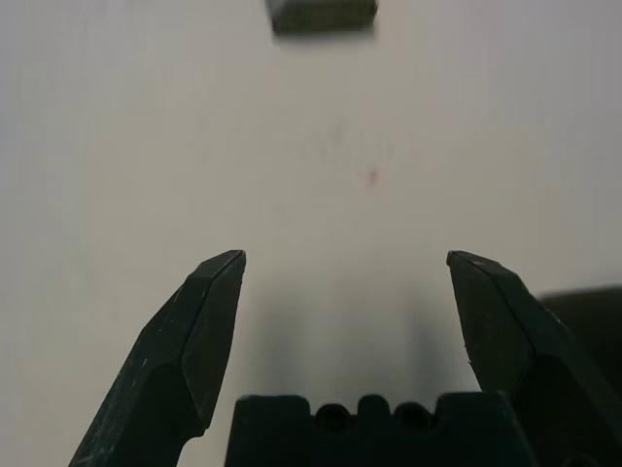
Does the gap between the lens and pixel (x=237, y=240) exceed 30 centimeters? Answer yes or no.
No.
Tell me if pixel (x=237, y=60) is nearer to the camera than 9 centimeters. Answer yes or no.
No.
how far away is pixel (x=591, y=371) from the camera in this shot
6.9 centimeters.
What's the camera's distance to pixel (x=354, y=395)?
17.7 centimeters.
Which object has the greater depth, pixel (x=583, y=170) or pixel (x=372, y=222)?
Pixel (x=583, y=170).
